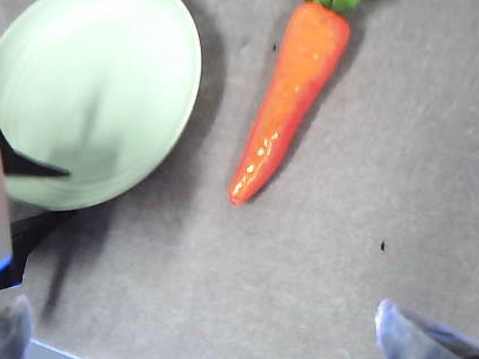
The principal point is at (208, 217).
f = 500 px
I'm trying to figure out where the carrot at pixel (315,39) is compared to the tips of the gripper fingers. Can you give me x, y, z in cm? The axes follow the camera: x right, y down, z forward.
6.8, -13.9, 18.8
